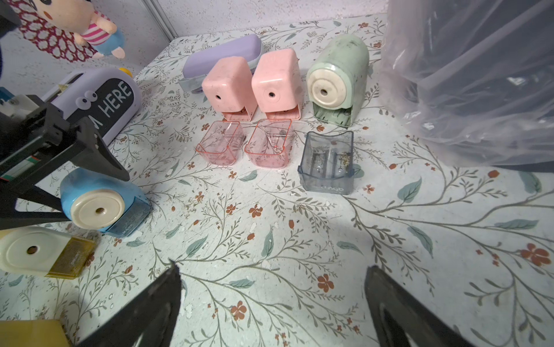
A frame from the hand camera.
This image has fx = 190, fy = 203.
Q: how much left or right till im lined up with the green sharpener near <337, 74>
Use centimeters. Count right as positive.
A: 6.4
Q: how much left or right till im lined up with the blue pencil sharpener near <104, 204>
Use centimeters. Positive means right.
A: -20.6
Q: How far ahead of the fingertips is the pink sharpener near <275, 80>, measured along the gripper's pointing direction? Use centimeters.
A: 20.0
Q: How far does the TCP still need to travel forward to reach the level of the green sharpener near <337, 74>? Use centimeters.
A: 16.0
Q: In the wrist cam, what up/down offset separates the end effector's pointing axis from the green sharpener near <337, 74>? Use centimeters. Positive means down.
A: -8.1
